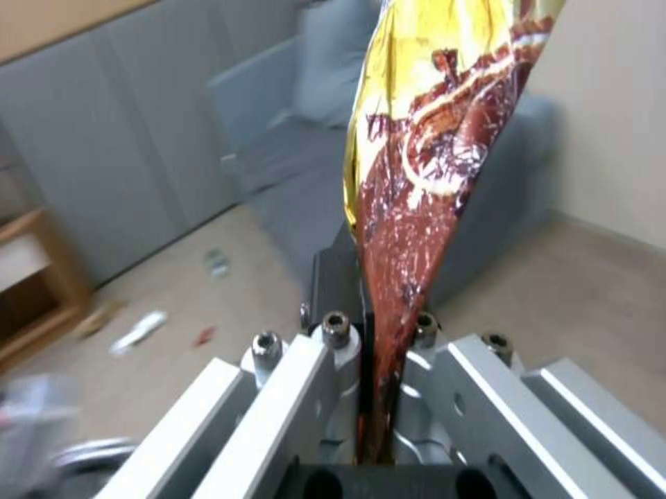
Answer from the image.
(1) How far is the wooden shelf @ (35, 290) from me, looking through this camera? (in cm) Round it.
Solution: 149
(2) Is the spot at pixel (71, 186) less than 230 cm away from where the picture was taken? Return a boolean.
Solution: True
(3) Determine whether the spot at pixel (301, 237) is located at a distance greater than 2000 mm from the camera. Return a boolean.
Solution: False
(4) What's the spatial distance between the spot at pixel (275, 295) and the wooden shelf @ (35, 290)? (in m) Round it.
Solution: 1.11
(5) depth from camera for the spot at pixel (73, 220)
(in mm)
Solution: 1585
